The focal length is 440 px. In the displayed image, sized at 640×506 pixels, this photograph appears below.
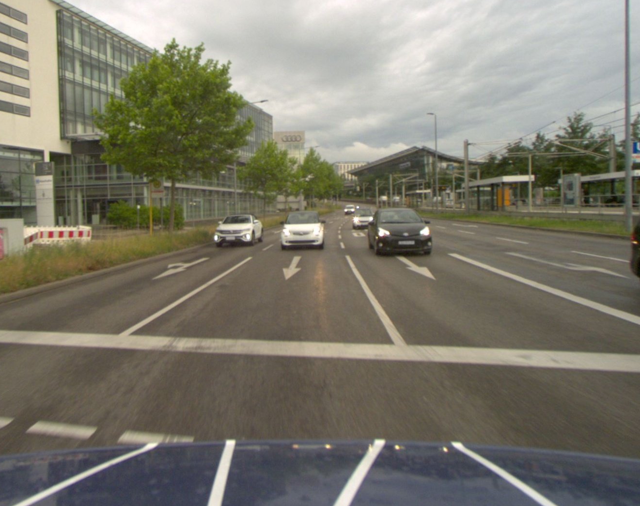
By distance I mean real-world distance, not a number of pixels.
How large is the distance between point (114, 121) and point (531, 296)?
16.8 metres

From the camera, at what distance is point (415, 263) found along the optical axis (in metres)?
13.8

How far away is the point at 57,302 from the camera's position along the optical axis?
309 inches

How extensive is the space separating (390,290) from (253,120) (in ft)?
49.2

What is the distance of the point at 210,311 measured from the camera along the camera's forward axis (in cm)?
733

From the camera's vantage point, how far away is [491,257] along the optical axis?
14.9 m

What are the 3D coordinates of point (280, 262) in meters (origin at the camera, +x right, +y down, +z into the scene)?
(-1.40, 0.31, 14.12)

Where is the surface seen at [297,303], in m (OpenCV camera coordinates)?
(-0.52, 0.91, 8.24)

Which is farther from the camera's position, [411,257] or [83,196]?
[83,196]

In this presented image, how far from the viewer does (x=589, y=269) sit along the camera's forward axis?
12192 millimetres

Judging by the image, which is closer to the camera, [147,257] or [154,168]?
[147,257]

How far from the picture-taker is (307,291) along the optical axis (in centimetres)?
948

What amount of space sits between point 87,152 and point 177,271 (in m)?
36.8

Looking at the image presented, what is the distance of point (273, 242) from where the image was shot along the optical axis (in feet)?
77.8

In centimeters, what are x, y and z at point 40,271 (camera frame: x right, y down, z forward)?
(-658, 46, 931)

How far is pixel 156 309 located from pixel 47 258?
395 centimetres

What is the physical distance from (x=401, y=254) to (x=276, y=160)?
34.1m

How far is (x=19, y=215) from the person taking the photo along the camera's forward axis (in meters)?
38.6

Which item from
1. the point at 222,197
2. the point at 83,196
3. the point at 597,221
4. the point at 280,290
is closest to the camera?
the point at 280,290

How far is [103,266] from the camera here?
1132cm

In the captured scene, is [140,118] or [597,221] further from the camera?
[597,221]

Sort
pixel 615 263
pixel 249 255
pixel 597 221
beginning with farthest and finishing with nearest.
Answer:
pixel 597 221 > pixel 249 255 > pixel 615 263

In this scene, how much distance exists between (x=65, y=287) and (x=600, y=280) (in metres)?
11.6
